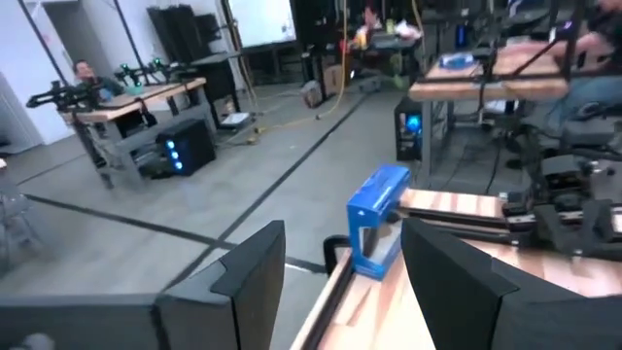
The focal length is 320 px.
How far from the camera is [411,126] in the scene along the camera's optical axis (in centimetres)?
257.1

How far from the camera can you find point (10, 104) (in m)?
4.414

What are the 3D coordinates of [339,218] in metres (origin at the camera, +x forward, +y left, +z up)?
(2.232, -0.181, -0.282)

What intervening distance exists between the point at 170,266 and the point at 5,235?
146.5 cm

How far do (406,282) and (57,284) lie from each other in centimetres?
245.8

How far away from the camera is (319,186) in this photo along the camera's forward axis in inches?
105.03

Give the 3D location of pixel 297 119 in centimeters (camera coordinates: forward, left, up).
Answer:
(425.8, 21.8, 80.0)

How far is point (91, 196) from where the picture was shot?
126.75 inches

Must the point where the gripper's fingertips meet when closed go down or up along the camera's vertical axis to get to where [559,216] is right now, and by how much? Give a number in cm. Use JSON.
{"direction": "down", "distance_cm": 3.9}

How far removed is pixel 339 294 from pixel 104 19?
4686 millimetres

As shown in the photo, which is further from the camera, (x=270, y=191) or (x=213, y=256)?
(x=270, y=191)

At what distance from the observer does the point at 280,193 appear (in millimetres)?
2659

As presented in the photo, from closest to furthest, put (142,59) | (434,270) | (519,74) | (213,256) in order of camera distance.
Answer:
(434,270) → (519,74) → (213,256) → (142,59)

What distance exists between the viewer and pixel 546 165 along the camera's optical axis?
1.636 feet

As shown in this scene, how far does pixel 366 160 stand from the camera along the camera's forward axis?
2.916 metres

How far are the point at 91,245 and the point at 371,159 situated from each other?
7.973ft

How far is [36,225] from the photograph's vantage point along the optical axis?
8.045 feet

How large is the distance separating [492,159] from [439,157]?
1.245ft

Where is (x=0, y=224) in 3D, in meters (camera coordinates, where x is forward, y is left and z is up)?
(2.339, 2.350, -0.343)

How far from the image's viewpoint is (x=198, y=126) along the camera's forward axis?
327.2cm

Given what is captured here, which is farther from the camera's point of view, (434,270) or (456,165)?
(456,165)

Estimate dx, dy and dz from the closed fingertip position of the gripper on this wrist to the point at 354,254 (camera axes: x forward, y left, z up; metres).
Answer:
(0.554, -0.075, -0.141)

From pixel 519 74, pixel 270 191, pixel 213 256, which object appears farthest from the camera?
pixel 270 191

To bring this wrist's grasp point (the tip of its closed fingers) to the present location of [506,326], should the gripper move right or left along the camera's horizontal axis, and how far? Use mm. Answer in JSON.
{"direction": "right", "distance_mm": 25}

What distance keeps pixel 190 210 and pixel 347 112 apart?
2.435 meters

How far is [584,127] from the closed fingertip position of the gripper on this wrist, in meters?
0.561

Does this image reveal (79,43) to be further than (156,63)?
Yes
